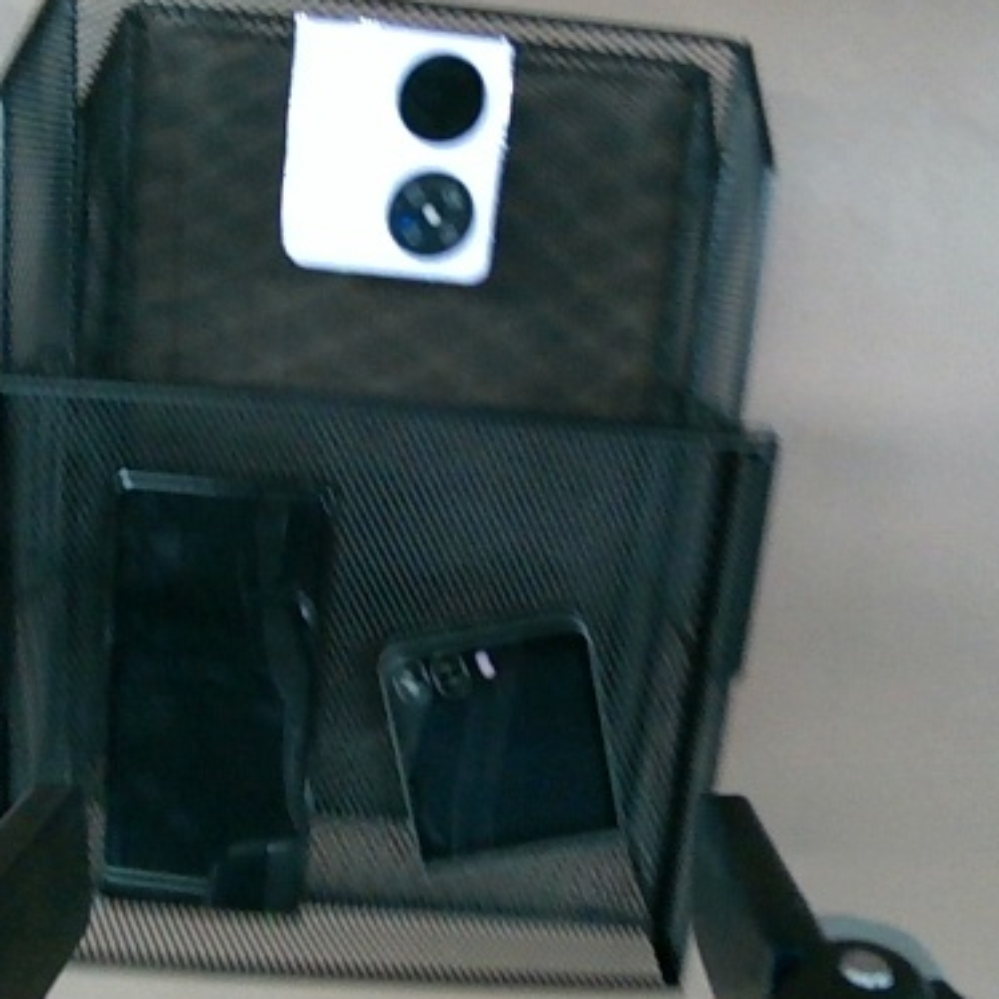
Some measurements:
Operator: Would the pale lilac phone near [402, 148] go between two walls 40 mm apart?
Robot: No
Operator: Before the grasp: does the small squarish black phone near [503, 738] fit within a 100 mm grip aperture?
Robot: Yes
